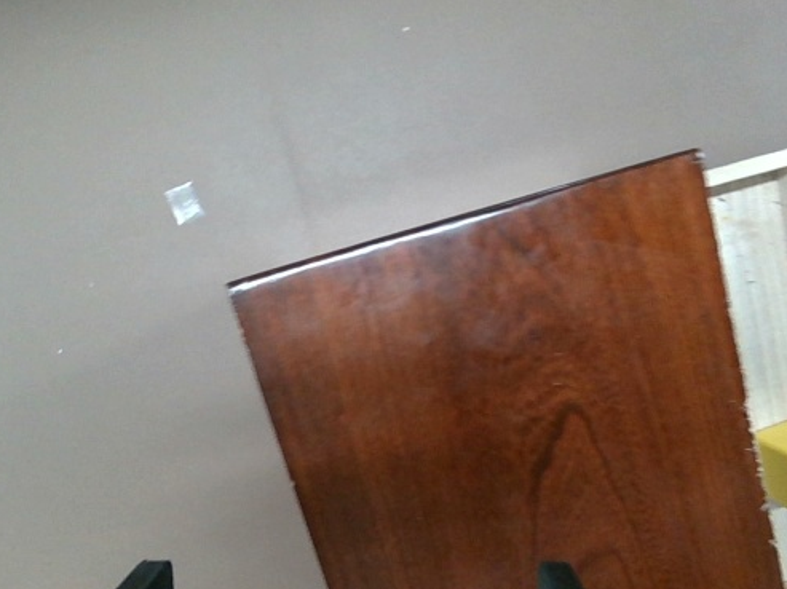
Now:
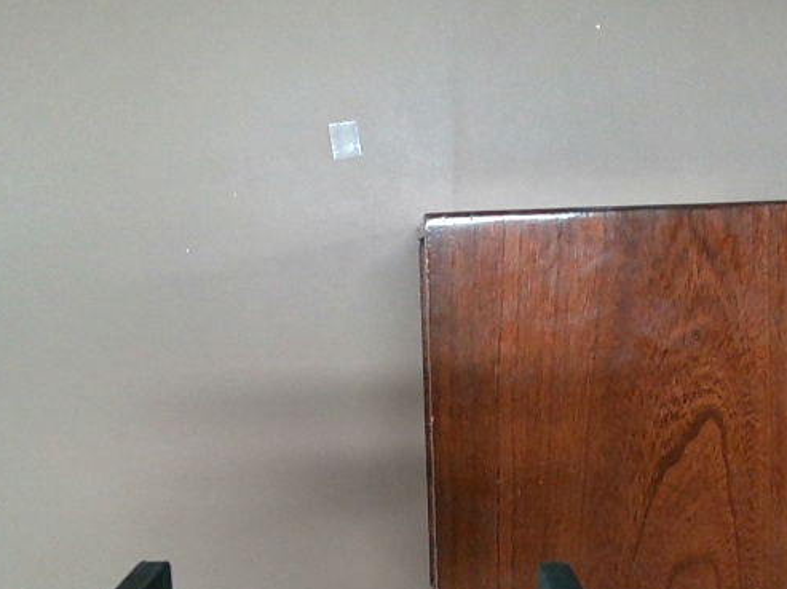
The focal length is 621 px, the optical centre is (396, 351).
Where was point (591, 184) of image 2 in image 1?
[442, 185]
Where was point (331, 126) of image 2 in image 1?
[168, 194]
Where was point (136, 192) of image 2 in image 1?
out of view
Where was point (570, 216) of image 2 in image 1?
[372, 249]
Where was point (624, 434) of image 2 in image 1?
[490, 450]
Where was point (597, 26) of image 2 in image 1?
[405, 28]
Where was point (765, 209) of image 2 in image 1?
[566, 194]
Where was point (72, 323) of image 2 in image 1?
out of view
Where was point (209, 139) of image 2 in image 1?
[50, 236]
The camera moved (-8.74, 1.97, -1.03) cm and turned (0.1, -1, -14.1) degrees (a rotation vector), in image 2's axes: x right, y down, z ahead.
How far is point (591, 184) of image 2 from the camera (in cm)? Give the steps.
Same point in image 1: (442, 185)
Lens distortion: small
Corrected for the turn = (442, 185) rotated by (-0.1, 1, 14.1) degrees = (492, 203)
Shift in x = 492 - 591 = -99 px
Pixels from centre = 492 - 396 = 96 px
Depth = (focal length * move right - pixels from centre * move ahead) / shift = (621 * (-8.74) - 96 * (-1.03)) / (-99) = (-5427.54 - (-98.88)) / (-99) = -5328.66 / (-99) = 53.8 cm
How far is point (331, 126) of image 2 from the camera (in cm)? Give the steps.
Same point in image 1: (168, 194)
Lens distortion: small
Corrected for the turn = (168, 194) rotated by (-0.1, 1, 14.1) degrees = (225, 147)
Shift in x = 225 - 331 = -106 px
Pixels from centre = 225 - 396 = -171 px
Depth = (focal length * move right - pixels from centre * move ahead) / shift = (621 * (-8.74) - (-171) * (-1.03)) / (-106) = (-5427.54 - 176.13) / (-106) = -5603.67 / (-106) = 52.9 cm
